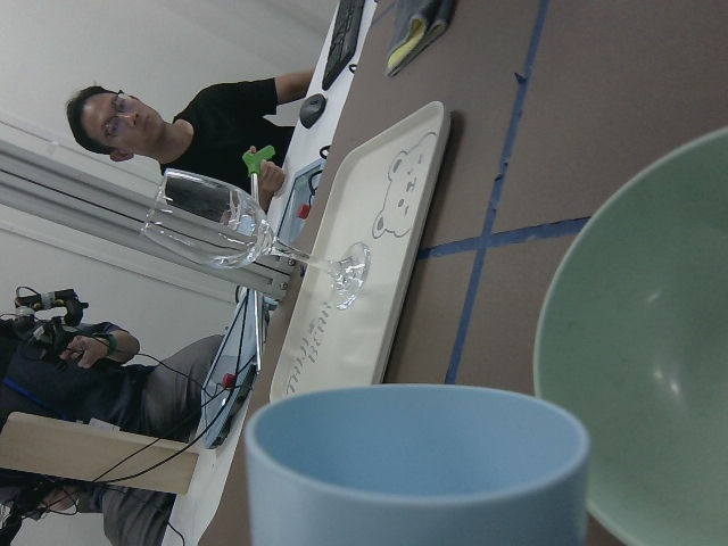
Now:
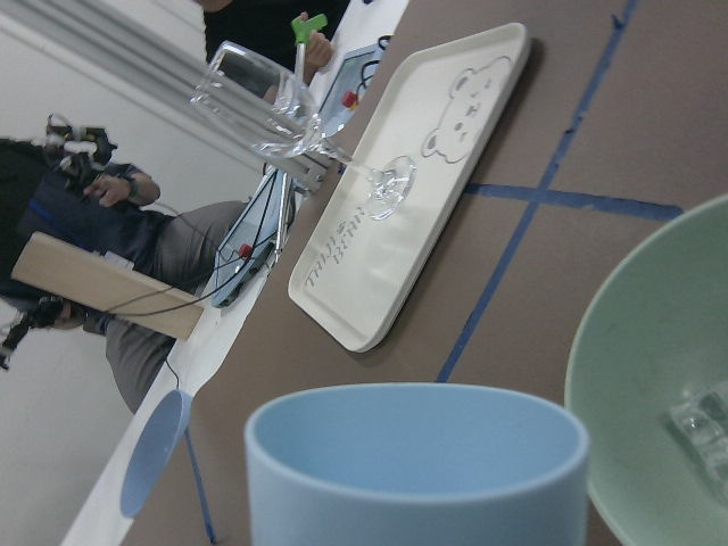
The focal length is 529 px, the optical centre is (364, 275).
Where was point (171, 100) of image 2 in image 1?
[126, 240]
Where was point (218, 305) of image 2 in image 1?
[212, 445]
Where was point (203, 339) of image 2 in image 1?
[199, 485]
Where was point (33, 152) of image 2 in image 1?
[3, 328]
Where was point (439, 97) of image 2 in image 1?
[379, 183]
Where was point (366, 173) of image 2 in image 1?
[325, 266]
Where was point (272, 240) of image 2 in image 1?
[253, 363]
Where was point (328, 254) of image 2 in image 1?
[303, 356]
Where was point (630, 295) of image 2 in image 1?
[580, 293]
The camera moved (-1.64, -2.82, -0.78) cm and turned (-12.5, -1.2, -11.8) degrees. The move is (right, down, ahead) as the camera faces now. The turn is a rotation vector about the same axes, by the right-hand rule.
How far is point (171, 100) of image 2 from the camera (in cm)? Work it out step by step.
Match in image 1: (126, 240)
Lens distortion: small
Without the rotation = (126, 240) rotated by (12.5, 1.2, 11.8) degrees = (153, 72)
Shift in y = 72 - 100 = -28 px
Pixels from centre = 72 - 275 = -203 px
Depth = (focal length * move down - pixels from centre * move ahead) / shift = (529 * (-2.82) - (-203) * (-0.78)) / (-28) = (-1491.78 - 158.34) / (-28) = -1650.12 / (-28) = 58.9 cm
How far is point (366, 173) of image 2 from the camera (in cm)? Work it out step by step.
Match in image 1: (325, 266)
Lens distortion: small
Without the rotation = (325, 266) rotated by (12.5, 1.2, 11.8) degrees = (350, 142)
Shift in y = 142 - 173 = -31 px
Pixels from centre = 142 - 275 = -133 px
Depth = (focal length * move down - pixels from centre * move ahead) / shift = (529 * (-2.82) - (-133) * (-0.78)) / (-31) = (-1491.78 - 103.74) / (-31) = -1595.52 / (-31) = 51.5 cm
